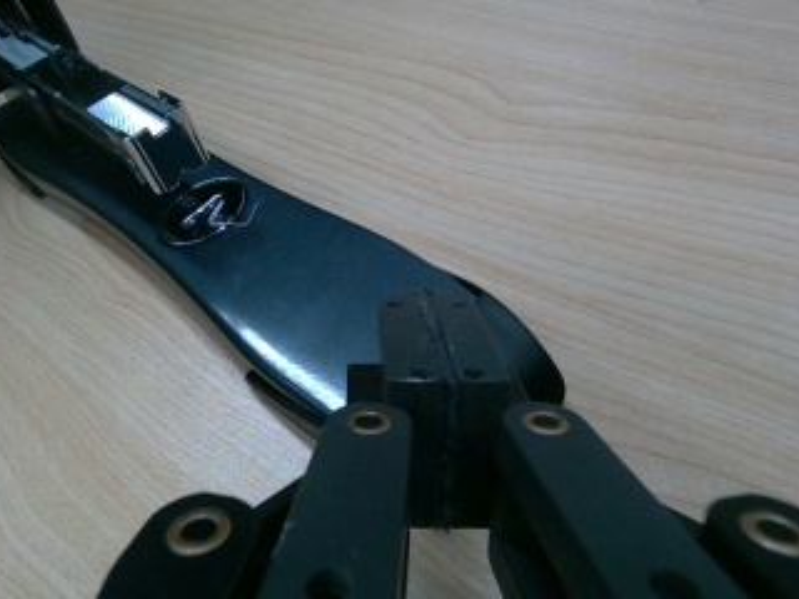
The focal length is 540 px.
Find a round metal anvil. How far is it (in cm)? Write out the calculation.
Pixel: (203, 210)
Edges: (161, 225), (249, 196)
Size in pixels = sqrt((249 - 161)**2 + (225 - 196)**2) = 93 px
Real size ~ 2.8 cm
Distance from the camera = focal length * real size / size in pixels = 540 * 2.8 / 93 = 16.3 cm
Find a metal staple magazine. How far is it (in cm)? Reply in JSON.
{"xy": [131, 128], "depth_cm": 15.4}
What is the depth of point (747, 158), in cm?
16.2
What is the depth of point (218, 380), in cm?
14.0
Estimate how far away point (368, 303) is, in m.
0.125
